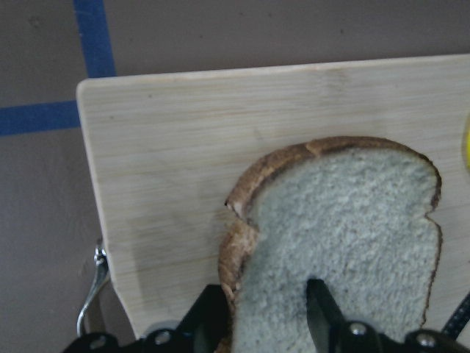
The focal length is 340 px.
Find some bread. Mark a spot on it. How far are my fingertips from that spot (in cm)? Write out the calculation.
Where the fingertips would meet: at (261, 299), depth ~ 16.0 cm
Bread: at (333, 209), depth ~ 12.9 cm
Ahead = object depth - fingertip depth = 12.9 - 16.0 = -3.1 cm
Right of the fingertips ~ 2.5 cm
Down from the fingertips ~ -4.5 cm
Total distance = sqrt(ahead**2 + right**2 + down**2) = sqrt((-3.1)**2 + 2.5**2 + (-4.5)**2) = 6.0 cm
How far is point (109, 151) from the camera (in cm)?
12.1
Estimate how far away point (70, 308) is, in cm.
14.8
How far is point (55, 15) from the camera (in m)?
0.117
